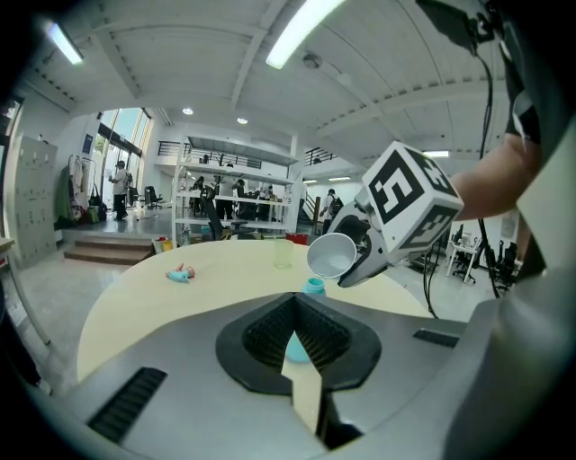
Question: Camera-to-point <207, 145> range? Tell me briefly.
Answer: The camera is 5.9 ft from point <207, 145>.

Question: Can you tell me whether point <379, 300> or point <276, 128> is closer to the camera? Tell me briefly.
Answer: That's point <379, 300>.

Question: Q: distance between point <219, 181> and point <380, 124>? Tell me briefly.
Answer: They're about 11.0 ft apart.

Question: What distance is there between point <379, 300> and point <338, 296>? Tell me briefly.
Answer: ~0.4 ft

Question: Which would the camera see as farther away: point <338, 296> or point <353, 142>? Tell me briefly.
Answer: The farther one is point <353, 142>.

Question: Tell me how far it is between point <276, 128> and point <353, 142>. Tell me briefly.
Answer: It comes to 6.5 ft.

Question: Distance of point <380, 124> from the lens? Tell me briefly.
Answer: That's 6.5 ft.

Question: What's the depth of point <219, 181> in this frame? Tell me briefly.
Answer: 7.9 ft.

